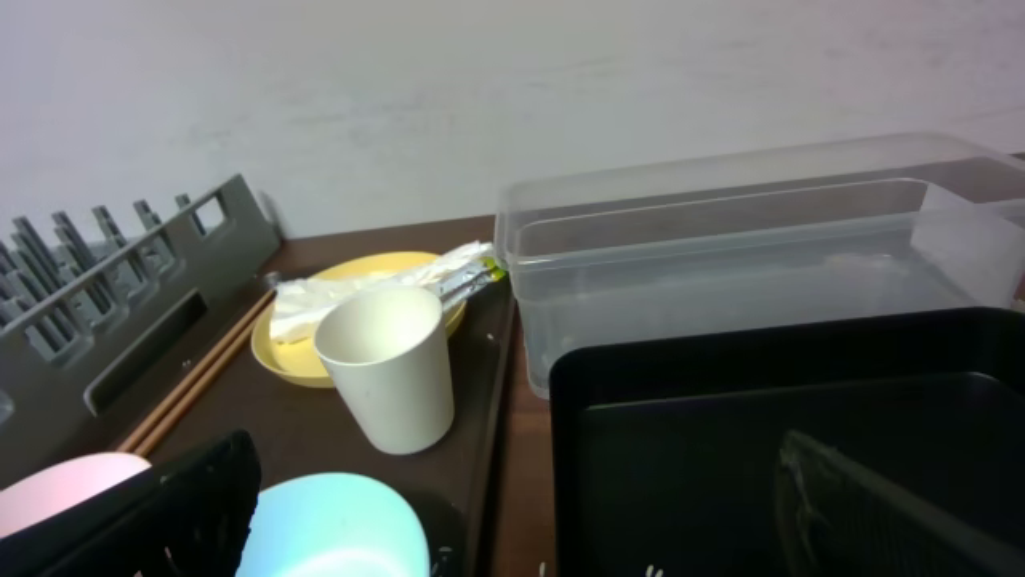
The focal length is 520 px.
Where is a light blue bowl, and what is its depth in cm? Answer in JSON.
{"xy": [337, 526], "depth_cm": 25.3}
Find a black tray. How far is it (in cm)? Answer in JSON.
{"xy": [678, 409], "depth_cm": 31.7}
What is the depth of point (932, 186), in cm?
36.9
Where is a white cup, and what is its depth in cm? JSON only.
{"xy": [378, 337], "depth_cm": 33.0}
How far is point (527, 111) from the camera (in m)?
0.559
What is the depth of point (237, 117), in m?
0.585
